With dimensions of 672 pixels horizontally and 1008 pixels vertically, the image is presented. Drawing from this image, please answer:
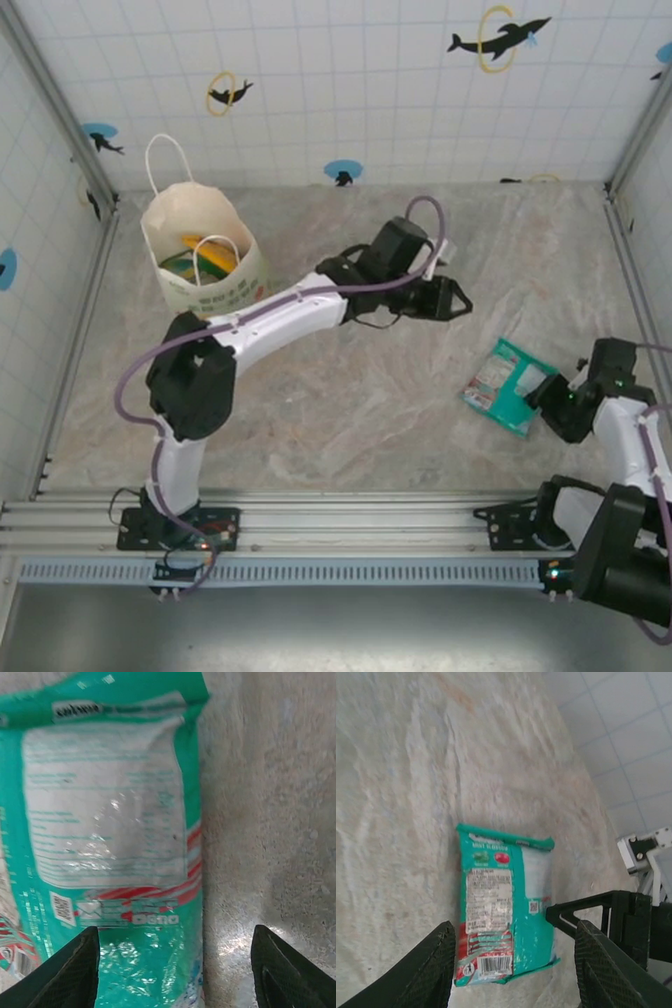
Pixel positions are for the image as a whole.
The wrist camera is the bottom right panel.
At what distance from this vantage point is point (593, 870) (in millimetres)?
420

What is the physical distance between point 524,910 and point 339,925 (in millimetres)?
163

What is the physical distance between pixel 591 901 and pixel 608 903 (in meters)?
0.016

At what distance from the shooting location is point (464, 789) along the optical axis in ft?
0.975

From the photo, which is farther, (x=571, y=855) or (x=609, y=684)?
(x=609, y=684)

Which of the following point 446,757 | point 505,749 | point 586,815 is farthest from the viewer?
point 586,815

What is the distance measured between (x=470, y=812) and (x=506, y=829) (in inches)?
1.98

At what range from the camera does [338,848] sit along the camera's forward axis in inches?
8.46

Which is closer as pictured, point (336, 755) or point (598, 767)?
point (336, 755)

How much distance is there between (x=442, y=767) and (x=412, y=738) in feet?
0.128

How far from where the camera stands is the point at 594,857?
42.9cm

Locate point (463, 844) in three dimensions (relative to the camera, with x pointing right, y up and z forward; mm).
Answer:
(-38, -4, 262)

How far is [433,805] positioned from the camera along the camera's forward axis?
0.271m

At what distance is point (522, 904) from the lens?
28.1 cm

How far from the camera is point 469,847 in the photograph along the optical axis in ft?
0.861

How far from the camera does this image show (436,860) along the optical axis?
0.264 m

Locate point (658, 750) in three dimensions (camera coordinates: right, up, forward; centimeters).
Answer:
(25.4, 14.6, 43.9)

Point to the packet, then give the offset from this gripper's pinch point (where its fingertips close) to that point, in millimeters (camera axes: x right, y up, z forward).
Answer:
(502, 910), offset (-6, -35, 170)
